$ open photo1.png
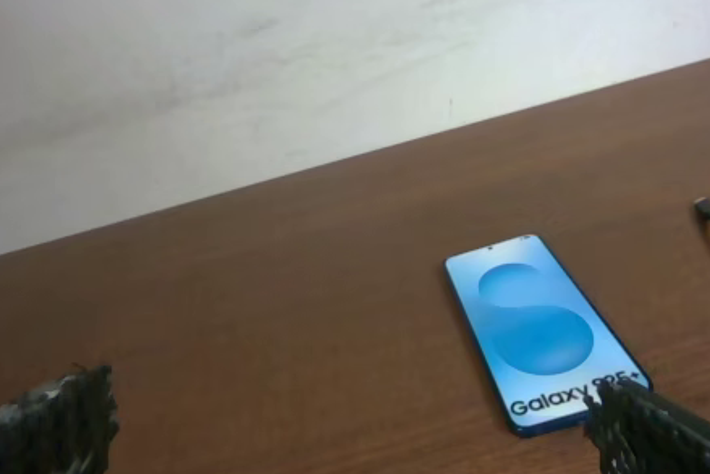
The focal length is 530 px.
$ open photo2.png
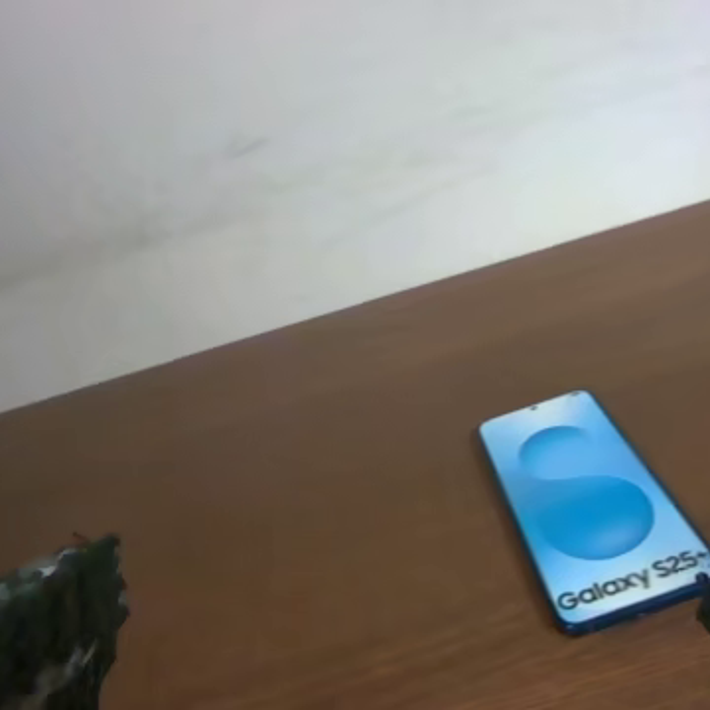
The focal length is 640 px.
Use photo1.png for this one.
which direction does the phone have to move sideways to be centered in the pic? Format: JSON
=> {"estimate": "left"}
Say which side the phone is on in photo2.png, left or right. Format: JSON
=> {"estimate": "right"}
